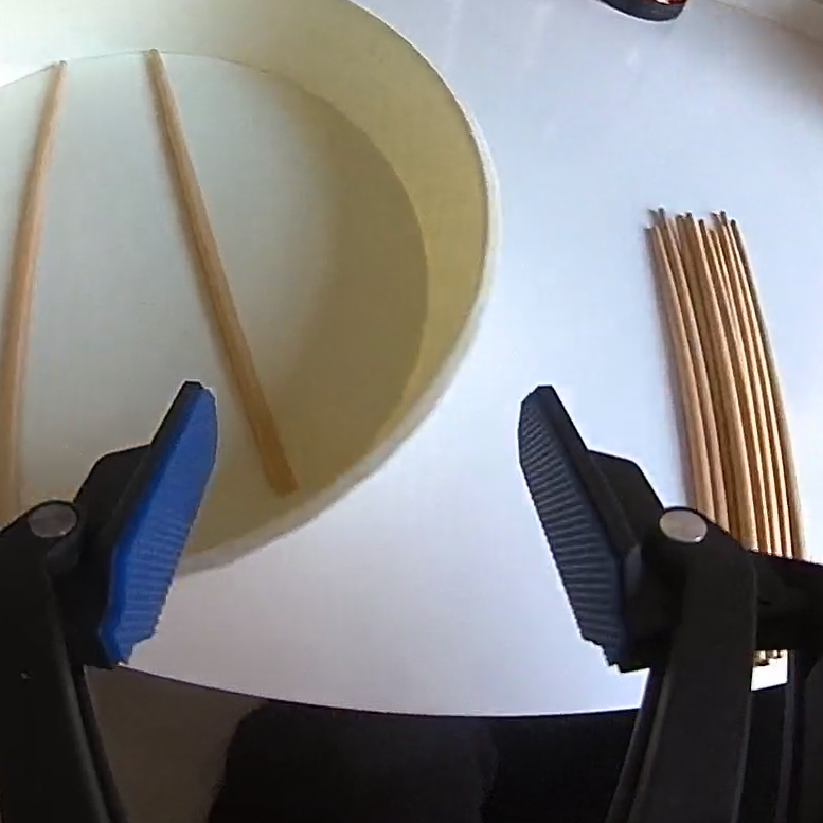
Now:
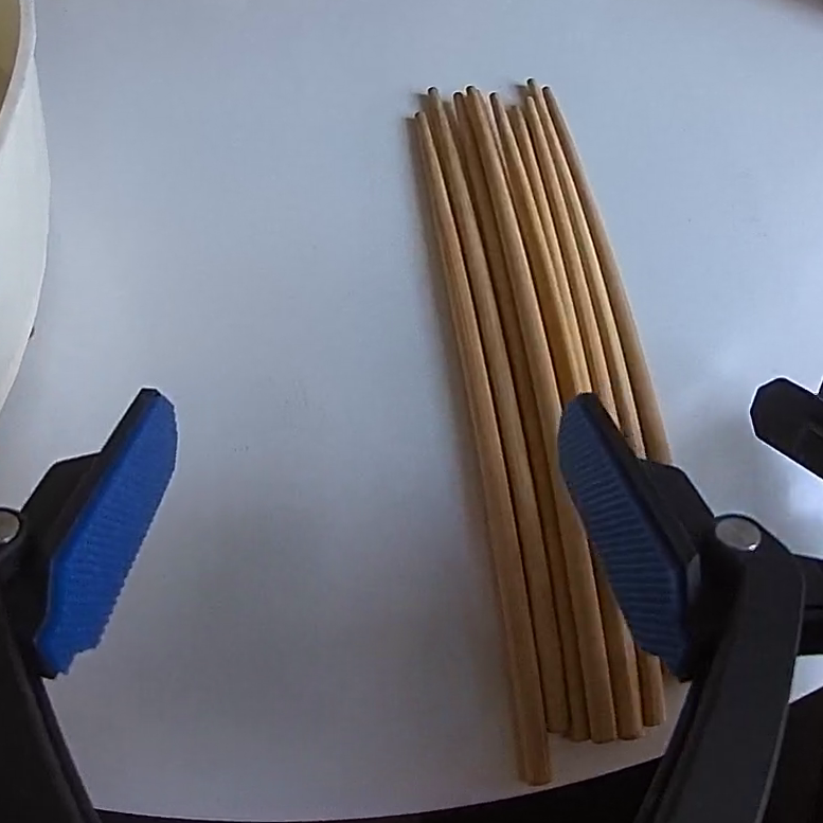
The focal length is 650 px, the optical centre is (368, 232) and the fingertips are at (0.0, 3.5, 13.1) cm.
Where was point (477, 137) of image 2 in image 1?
[695, 255]
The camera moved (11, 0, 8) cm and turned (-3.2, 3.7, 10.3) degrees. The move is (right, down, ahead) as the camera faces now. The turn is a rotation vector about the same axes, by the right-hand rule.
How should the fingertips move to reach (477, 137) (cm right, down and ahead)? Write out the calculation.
Same point in image 1: (695, 255)
Lens distortion: too large to triangulate
Depth by eye ~ 24.8 cm
Right of the camera = (x - centre x) * depth / focal length = (477 - 368) * 24.8 / 650 = 4.2 cm
Down from the camera = (y - centre y) * depth / focal length = (137 - 232) * 24.8 / 650 = -3.6 cm
Offset = (right, down, depth) - fingertips = (4.2, -3.6, 24.8) - (0.0, 3.5, 13.1) = (4.2, -7.1, 11.7) cm
Between the fingers? no
